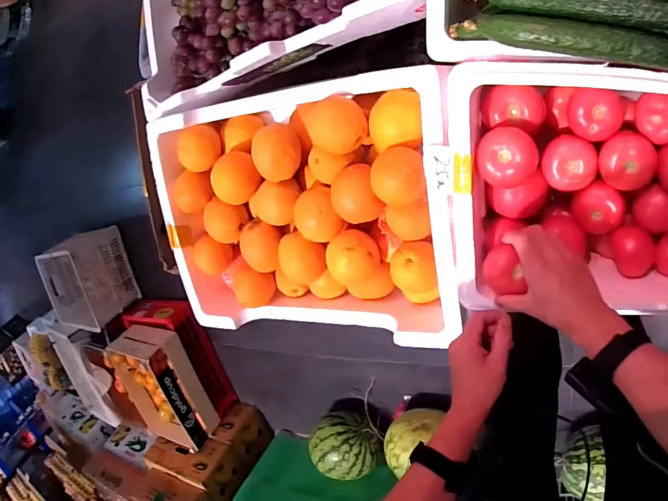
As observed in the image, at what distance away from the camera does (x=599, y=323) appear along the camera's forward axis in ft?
1.145

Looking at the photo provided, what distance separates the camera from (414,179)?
1.588 ft

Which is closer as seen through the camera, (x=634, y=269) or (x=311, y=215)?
(x=634, y=269)

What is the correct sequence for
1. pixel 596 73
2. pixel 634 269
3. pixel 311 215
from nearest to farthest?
pixel 596 73
pixel 634 269
pixel 311 215

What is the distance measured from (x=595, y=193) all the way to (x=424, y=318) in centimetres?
30.4

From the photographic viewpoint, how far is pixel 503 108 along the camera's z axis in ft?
1.452

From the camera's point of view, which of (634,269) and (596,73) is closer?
(596,73)

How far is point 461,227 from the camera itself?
0.476 m

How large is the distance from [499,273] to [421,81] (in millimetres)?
234

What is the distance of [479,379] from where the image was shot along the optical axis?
16.69 inches

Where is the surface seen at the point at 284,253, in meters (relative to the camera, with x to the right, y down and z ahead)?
(-0.076, 0.004, 0.659)

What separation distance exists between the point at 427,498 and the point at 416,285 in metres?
0.275

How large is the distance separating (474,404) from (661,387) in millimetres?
197

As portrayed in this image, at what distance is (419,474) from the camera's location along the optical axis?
0.392 meters

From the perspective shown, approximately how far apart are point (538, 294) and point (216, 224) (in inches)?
20.10

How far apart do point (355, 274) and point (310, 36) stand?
337mm

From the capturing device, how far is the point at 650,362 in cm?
29.0

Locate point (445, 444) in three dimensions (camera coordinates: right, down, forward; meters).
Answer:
(0.104, 0.204, 0.412)

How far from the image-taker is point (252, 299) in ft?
2.498

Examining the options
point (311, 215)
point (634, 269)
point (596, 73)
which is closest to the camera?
point (596, 73)

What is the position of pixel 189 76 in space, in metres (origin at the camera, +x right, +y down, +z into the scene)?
(-0.284, -0.295, 0.710)

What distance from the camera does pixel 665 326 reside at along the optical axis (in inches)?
33.42
